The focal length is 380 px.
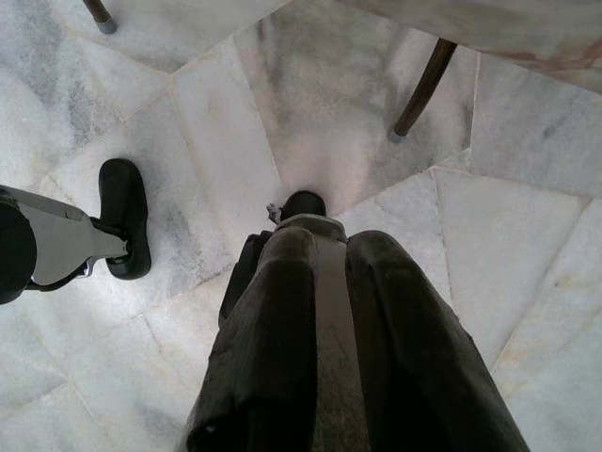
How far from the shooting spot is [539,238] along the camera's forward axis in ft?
1.982

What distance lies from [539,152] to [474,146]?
0.102m

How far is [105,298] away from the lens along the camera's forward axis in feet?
2.166

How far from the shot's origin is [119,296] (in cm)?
65.8

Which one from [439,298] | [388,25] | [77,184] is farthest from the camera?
[77,184]

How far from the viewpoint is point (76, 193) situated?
24.97 inches

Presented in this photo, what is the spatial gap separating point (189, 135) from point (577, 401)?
0.795m

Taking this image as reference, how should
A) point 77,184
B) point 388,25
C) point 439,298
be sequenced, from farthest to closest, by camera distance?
point 77,184 > point 388,25 > point 439,298

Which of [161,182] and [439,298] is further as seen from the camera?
[161,182]

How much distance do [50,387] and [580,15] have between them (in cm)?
89.7

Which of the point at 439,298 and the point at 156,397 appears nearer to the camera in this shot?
the point at 439,298

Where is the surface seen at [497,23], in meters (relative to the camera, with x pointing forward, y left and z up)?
(0.261, -0.138, 0.138)

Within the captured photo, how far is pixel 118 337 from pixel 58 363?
12.6cm

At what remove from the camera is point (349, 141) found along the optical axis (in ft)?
1.948

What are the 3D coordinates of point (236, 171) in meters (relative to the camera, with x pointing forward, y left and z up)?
(0.611, 0.104, 0.080)

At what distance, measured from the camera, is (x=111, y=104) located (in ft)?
1.978

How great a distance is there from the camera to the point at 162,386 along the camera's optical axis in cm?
67.8

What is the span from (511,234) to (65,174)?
0.745 metres

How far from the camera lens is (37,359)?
68.4 centimetres

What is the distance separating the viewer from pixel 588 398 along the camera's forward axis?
2.100 ft

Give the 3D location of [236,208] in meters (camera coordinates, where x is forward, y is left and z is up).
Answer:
(0.621, 0.105, 0.020)

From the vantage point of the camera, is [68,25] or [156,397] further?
[156,397]

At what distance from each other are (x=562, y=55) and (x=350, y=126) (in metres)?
0.338
